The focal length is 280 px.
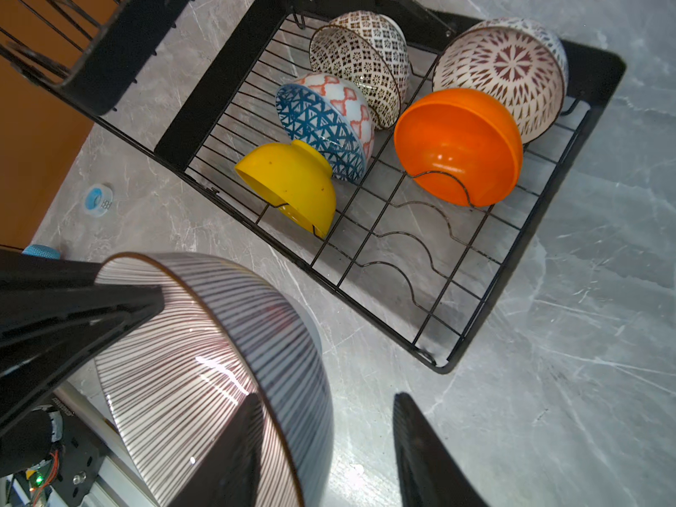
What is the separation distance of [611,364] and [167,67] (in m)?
0.71

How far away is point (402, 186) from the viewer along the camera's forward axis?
12.93 inches

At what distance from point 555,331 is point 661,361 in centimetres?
7.4

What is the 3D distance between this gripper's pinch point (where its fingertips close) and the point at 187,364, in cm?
9.8

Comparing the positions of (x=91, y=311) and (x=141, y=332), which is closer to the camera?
(x=91, y=311)

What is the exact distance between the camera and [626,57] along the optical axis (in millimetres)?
298

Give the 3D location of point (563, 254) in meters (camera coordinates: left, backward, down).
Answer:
(-0.215, -0.274, 0.001)

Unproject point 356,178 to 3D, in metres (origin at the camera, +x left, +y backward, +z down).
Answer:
(-0.021, -0.311, -0.077)

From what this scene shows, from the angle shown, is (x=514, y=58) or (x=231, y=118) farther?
(x=231, y=118)

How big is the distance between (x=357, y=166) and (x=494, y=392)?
0.24 metres

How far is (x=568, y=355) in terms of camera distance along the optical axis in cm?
25.7

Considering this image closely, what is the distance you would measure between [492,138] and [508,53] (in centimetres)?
6.0

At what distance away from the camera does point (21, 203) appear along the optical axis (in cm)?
48.4

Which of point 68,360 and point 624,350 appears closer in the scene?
point 68,360

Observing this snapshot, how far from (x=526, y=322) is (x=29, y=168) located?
76.3 cm

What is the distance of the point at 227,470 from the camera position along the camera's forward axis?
64 mm

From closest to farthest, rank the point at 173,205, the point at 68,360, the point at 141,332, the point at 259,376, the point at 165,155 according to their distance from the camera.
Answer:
the point at 259,376
the point at 68,360
the point at 141,332
the point at 165,155
the point at 173,205

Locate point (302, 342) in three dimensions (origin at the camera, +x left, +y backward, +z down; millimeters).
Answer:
(13, -101, 29)

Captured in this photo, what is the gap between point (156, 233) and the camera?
41.6cm

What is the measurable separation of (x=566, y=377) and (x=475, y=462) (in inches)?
4.19

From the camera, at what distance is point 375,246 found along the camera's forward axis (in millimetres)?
325

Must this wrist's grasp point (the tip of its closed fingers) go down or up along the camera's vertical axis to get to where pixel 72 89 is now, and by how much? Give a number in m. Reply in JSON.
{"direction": "up", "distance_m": 0.115}

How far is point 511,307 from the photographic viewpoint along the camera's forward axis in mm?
277

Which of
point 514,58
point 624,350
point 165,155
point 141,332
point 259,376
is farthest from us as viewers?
point 165,155

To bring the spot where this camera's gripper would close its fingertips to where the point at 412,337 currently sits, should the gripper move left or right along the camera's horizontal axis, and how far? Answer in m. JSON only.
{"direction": "right", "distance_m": 0.077}

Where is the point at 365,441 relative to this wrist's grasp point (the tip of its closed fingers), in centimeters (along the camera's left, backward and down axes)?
(-2.8, -18.8, 12.4)

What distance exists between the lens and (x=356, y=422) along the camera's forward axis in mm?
290
